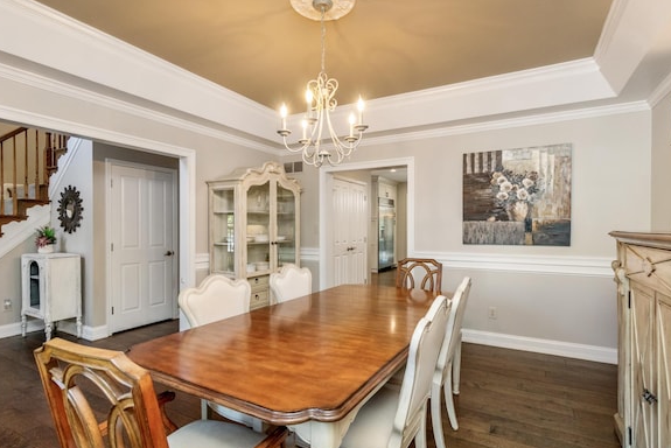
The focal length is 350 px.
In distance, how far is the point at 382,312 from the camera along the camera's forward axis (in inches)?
84.9

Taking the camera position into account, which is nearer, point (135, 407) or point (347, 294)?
point (135, 407)

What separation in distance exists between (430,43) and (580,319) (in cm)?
283

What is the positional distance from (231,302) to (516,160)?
2.98 metres

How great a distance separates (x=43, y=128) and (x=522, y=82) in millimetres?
3950

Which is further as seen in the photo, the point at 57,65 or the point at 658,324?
the point at 57,65

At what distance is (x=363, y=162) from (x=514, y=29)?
2.13m

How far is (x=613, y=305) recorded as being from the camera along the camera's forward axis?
3128 millimetres

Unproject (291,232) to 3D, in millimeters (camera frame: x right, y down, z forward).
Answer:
(-557, 113, 4393)

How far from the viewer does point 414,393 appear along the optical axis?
1306mm

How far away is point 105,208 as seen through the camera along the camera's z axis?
401 centimetres

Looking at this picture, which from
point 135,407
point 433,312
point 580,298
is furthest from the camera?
point 580,298

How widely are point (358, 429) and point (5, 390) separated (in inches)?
116

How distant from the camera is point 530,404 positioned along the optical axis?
2.41 m

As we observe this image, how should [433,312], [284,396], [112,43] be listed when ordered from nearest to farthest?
[284,396], [433,312], [112,43]

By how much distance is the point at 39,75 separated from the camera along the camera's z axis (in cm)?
245

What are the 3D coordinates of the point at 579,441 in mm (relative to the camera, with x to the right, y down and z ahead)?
(1429, 1275, 2002)

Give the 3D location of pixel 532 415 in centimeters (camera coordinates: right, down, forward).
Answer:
(130, 127, 226)

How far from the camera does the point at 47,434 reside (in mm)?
2137

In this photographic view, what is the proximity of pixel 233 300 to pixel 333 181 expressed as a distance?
3.04 meters

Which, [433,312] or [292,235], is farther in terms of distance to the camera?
[292,235]

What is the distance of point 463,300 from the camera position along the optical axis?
6.59 feet

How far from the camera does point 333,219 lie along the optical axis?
4.87 metres
